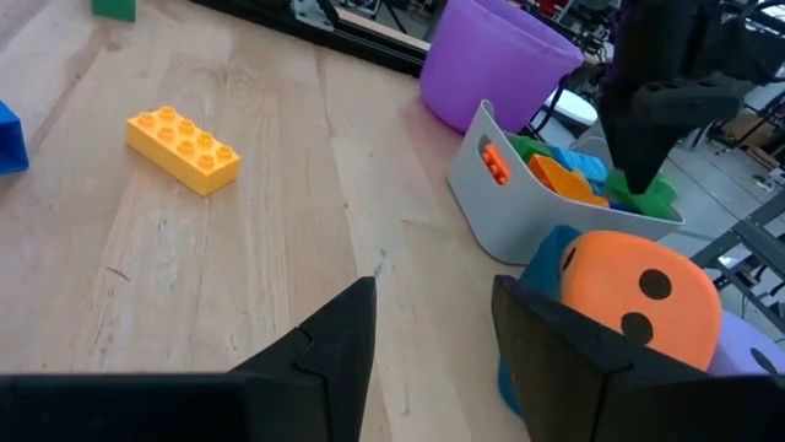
Q1. Would turning the camera left reduce the error in centring the orange dotted die located at 633,284?
A1. no

Q2. To close the gap between the yellow brick located at 164,135 and the blue brick located at 15,163 by moving only the yellow brick located at 164,135, which way should the arm slide it in the image, right or left?
A2. left

Q3. Using top-left origin pixel coordinates, which of the yellow brick located at 164,135 or the orange dotted die located at 633,284 has the minimum vertical coordinate?
A3. the yellow brick

Q4. From the camera's viewpoint, should the yellow brick located at 164,135 be moved right or left to close the sideways gap to the orange dotted die located at 633,284?
A4. right

